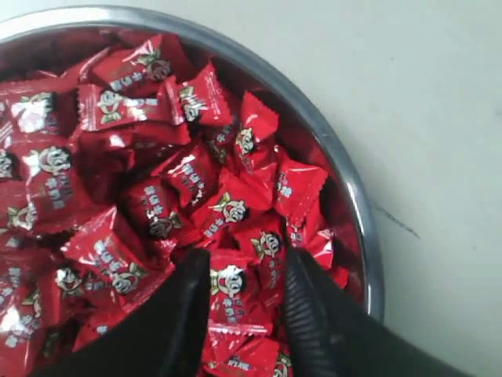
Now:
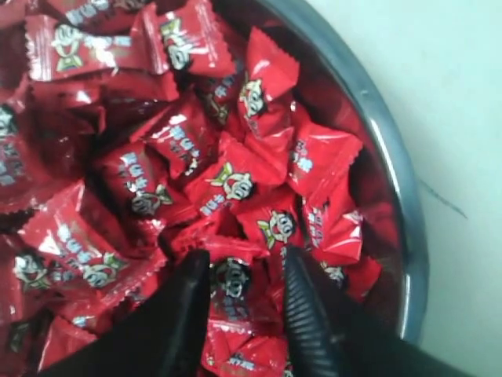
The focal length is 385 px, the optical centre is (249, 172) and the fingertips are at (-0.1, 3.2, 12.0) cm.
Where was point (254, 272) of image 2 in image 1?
[248, 279]
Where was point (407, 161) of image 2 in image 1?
[361, 186]
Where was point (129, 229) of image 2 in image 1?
[147, 248]
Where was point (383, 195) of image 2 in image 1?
[347, 215]
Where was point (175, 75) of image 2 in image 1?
[188, 125]
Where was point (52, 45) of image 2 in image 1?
[97, 105]
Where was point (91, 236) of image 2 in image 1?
[121, 248]
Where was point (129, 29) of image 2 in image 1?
[155, 93]
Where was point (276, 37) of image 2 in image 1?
[262, 98]
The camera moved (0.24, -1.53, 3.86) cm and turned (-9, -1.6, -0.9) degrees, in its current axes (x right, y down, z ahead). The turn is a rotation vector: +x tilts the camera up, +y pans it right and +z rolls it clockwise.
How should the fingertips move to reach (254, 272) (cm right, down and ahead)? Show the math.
Match in image 1: (248, 279)
Lens distortion: small
With the camera's turn undone = (248, 279) rotated by (9, 1.6, 0.9) degrees = (257, 216)
Parallax in y = 216 - 272 = -56 px
Pixels from centre = 216 - 172 = 44 px
Depth = (focal length · move down - pixels from centre · move ahead) / parallax = (385 · (-1.53) - 44 · 3.86) / (-56) = (-589.05 - 169.84) / (-56) = -758.89 / (-56) = 13.6 cm
Right of the camera = (x - centre x) · depth / focal length = (254 - 249) · 13.6 / 385 = 0.2 cm
Down from the camera = (y - centre y) · depth / focal length = (272 - 172) · 13.6 / 385 = 3.5 cm
From the fingertips = (right, down, depth) - fingertips = (0.2, 3.5, 13.6) - (-0.1, 3.2, 12.0) = (0.3, 0.3, 1.6) cm
Between the fingers? maybe
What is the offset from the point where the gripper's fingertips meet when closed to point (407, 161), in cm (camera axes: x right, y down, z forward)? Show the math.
Match in image 1: (361, 186)
Lens distortion: small
With the camera's turn undone = (361, 186) rotated by (9, 1.6, 0.9) degrees = (374, 127)
Parallax in y = 127 - 161 = -34 px
Pixels from centre = 127 - 172 = -45 px
Depth = (focal length · move down - pixels from centre · move ahead) / parallax = (385 · (-1.53) - (-45) · 3.86) / (-34) = (-589.05 - (-173.7)) / (-34) = -415.35 / (-34) = 12.2 cm
Right of the camera = (x - centre x) · depth / focal length = (407 - 249) · 12.2 / 385 = 5.0 cm
Down from the camera = (y - centre y) · depth / focal length = (161 - 172) · 12.2 / 385 = -0.3 cm
From the fingertips = (right, down, depth) - fingertips = (5.0, -0.3, 12.2) - (-0.1, 3.2, 12.0) = (5.1, -3.5, 0.2) cm
Between the fingers? no
